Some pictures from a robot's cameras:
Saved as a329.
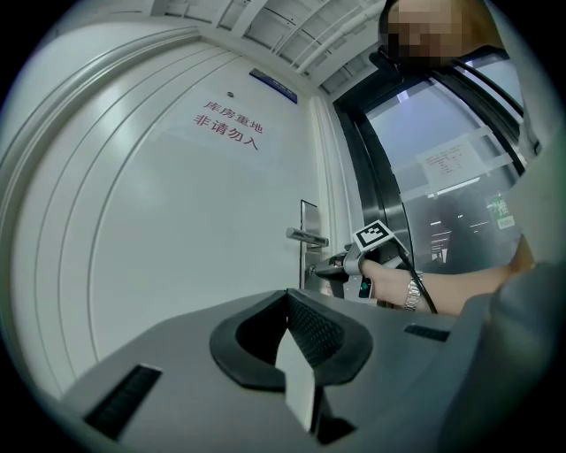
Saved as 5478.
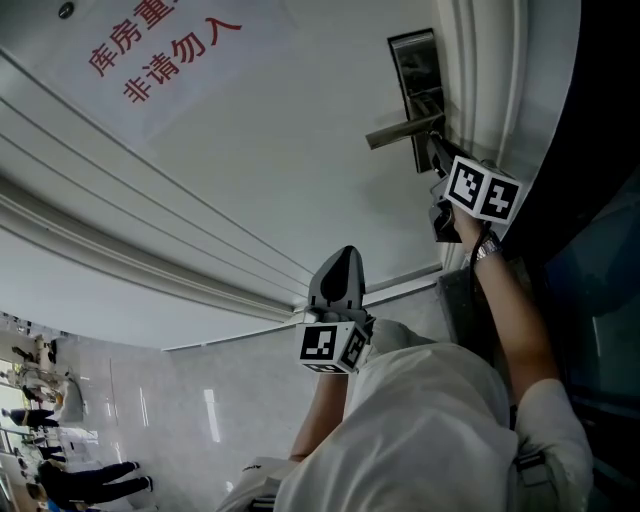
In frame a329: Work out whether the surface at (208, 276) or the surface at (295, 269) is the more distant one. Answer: the surface at (295, 269)
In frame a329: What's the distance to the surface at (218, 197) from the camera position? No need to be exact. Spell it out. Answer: twenty-five centimetres
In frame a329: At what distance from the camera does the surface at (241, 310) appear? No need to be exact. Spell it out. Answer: seven centimetres
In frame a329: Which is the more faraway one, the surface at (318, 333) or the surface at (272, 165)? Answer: the surface at (272, 165)
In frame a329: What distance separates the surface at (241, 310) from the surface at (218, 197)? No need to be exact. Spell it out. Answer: twenty-three centimetres
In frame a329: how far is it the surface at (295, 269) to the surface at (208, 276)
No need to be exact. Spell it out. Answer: twenty centimetres
